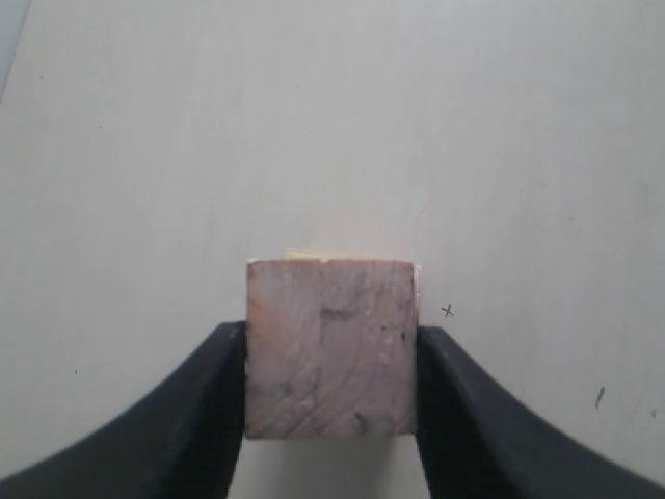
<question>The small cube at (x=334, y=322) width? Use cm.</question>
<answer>Probably around 3.8 cm.</answer>
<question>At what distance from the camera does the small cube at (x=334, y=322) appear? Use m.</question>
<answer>0.116 m or so.</answer>
